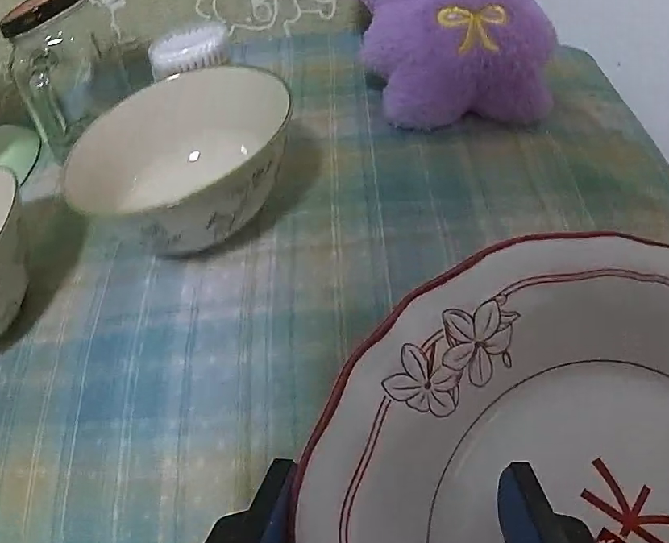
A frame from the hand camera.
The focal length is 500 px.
Along the camera's viewing axis, the point at <440, 405> is 12cm out.
Straight-line distance, the point at <234, 196> to the point at <365, 482>: 15cm.
The z-distance from the camera to the point at <365, 482> is 11cm.
